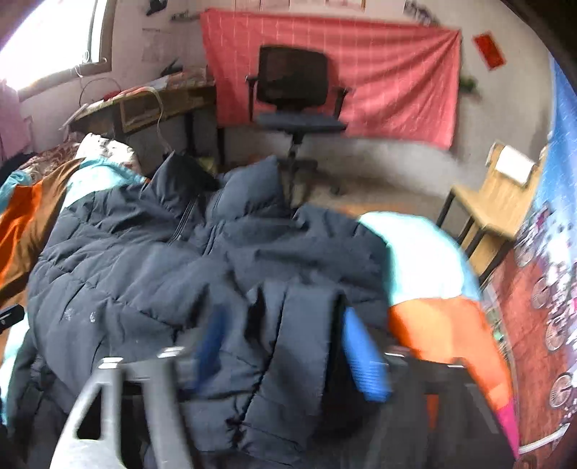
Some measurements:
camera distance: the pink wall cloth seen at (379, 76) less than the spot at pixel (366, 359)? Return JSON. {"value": false}
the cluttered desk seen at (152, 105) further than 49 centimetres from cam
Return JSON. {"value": true}
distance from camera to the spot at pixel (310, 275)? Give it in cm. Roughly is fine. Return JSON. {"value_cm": 23}
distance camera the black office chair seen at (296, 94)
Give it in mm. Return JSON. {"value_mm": 1139}
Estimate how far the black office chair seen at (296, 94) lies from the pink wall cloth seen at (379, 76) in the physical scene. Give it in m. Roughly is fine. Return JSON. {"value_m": 0.62}
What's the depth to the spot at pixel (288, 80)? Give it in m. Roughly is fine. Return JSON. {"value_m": 1.07}
